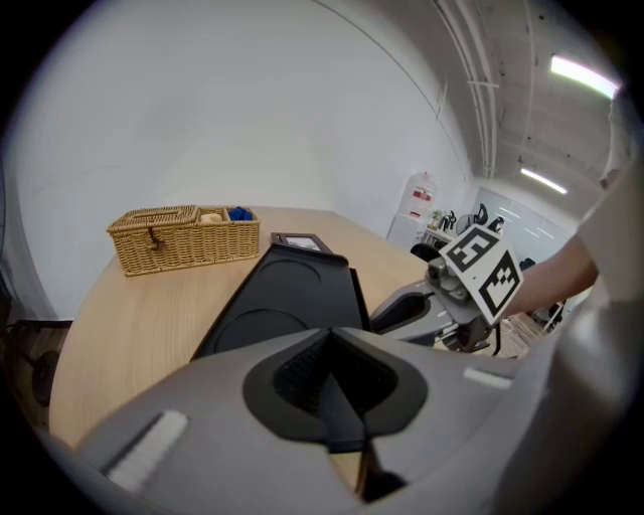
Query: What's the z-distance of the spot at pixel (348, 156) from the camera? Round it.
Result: 0.89 m.
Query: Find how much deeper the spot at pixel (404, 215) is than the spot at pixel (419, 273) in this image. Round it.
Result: 0.90 m.
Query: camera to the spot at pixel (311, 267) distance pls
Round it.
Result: 0.23 m.
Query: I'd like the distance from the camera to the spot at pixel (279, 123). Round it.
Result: 0.60 m.
